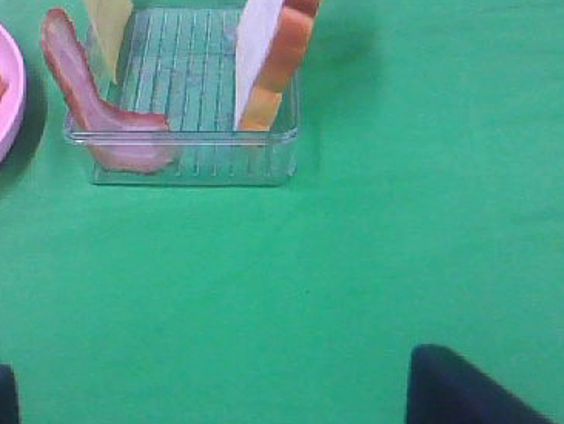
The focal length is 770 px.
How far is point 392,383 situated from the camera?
381 millimetres

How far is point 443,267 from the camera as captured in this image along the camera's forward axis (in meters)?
0.426

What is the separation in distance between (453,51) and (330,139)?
119 mm

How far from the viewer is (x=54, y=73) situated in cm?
41.7

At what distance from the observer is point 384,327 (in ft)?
1.314

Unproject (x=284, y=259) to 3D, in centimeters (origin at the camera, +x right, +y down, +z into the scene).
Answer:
(0.1, 2.6, 42.6)

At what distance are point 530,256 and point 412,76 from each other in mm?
153

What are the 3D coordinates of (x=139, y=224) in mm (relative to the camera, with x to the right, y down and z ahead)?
(-82, 7, 439)

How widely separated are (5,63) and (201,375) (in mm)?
258

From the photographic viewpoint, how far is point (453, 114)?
0.501 meters

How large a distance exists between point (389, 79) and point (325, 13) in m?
0.081

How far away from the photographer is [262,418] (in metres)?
0.367

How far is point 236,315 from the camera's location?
403mm

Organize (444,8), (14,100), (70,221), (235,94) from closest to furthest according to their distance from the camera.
(70,221) < (14,100) < (235,94) < (444,8)

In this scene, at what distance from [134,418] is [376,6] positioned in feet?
1.147

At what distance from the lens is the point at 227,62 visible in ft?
1.739

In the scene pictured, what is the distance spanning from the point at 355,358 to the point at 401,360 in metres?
0.022

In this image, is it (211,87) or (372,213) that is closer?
(372,213)

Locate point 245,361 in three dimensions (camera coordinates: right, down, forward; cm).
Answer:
(-1.8, 7.5, 38.6)

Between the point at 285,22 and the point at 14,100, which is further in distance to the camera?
the point at 14,100

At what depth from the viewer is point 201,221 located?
0.442m

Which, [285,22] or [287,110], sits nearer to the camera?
[285,22]

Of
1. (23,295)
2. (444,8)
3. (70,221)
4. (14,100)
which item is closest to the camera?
(23,295)
